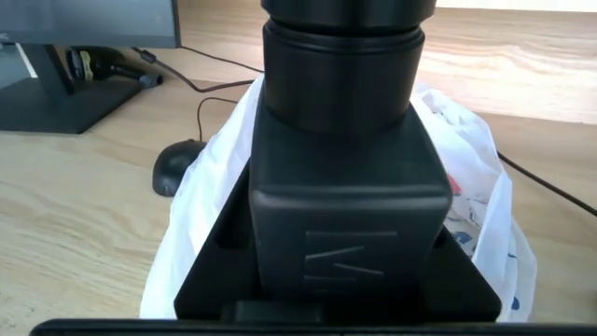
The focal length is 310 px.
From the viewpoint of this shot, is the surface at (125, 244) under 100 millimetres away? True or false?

false

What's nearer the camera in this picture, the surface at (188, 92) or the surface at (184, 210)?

the surface at (184, 210)

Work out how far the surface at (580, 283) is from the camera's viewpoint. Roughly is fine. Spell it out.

two hundred thirty-six millimetres

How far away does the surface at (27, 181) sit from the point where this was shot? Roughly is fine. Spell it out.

three hundred forty-three millimetres

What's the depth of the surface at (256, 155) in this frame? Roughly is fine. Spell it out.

sixty-one millimetres

